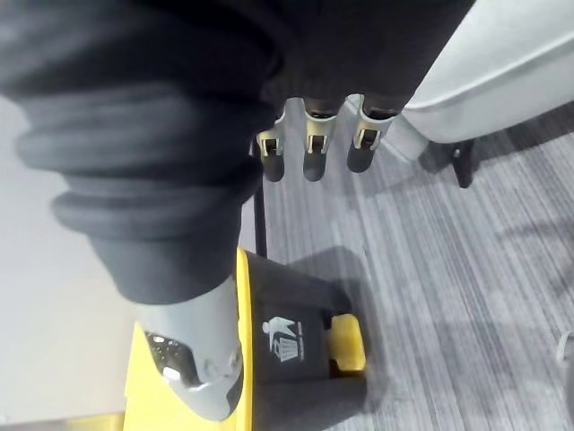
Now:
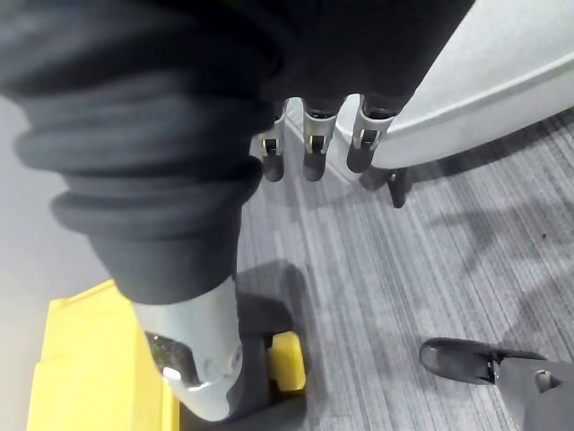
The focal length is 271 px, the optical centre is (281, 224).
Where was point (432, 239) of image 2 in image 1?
[505, 218]
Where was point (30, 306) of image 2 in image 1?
hidden
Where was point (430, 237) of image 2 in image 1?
[503, 216]
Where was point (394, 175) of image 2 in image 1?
[457, 151]
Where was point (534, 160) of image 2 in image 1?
out of view
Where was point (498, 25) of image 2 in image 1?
out of view
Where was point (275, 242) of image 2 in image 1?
[333, 231]
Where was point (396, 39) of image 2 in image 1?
on the gripper
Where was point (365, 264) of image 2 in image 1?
[428, 248]
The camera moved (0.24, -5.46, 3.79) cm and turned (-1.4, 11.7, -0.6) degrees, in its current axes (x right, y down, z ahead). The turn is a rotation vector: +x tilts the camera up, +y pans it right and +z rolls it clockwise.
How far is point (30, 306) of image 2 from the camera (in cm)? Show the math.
Same point in image 1: hidden, so can't triangulate
Estimated depth ≈ 50.7 cm
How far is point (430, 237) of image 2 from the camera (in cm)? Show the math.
Same point in image 1: (503, 216)
Lens distortion: small
With the camera's turn undone = (503, 216) rotated by (1.4, -11.7, 0.6) degrees = (423, 213)
Shift in y = 213 − 237 = -24 px
Pixels from centre = 213 − 224 = -11 px
Depth = (focal length × move down − pixels from centre × move ahead) ÷ shift = (271 × (-5.46) − (-11) × 3.79) ÷ (-24) = (-1479.66 − (-41.69)) ÷ (-24) = -1437.97 ÷ (-24) = 59.9 cm
